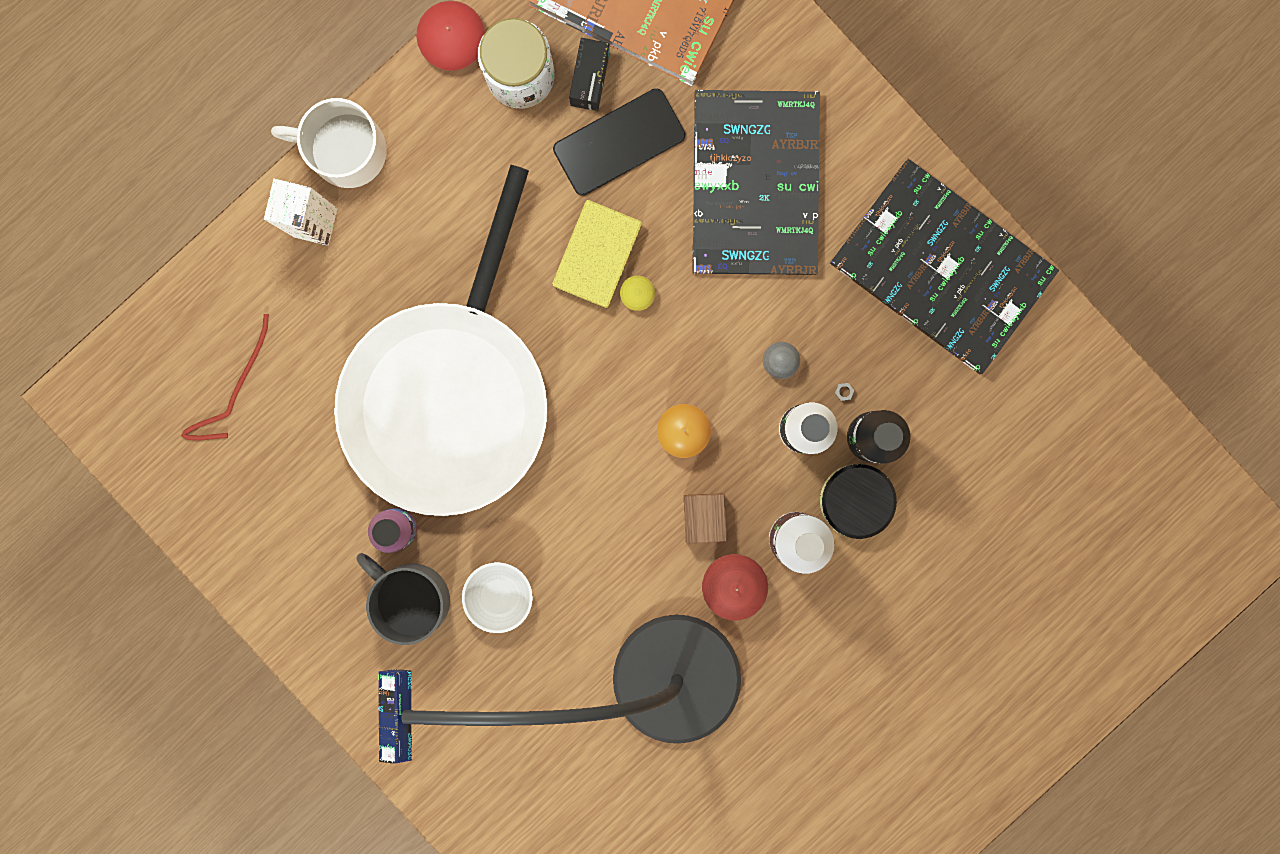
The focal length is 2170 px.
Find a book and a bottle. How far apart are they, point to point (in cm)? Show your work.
Book: pixel (944, 266), depth ~ 246.8 cm
Bottle: pixel (808, 428), depth ~ 232.2 cm
Gap in the image plane ~ 24.8 cm
Depth gap = 246.8 - 232.2 = 14.6 cm
Total distance = sqrt(gap in the image plane**2 + depth gap**2) = sqrt(24.8**2 + 14.6**2) = 28.8 cm
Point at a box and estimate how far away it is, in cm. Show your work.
Pixel: (589, 74)
Edge pixels: (582, 107), (596, 40)
Size in the image = sqrt((596 - 582)**2 + (107 - 40)**2) = 68 px
True size ~ 7.6 cm
Depth = focal length * true size / size in the image = 2170 * 7.6 / 68 = 242.5 cm
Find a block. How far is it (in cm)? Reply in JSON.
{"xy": [705, 518], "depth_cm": 244.9}
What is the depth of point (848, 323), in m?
2.49
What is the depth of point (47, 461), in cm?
313.4
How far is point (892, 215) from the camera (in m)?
2.47
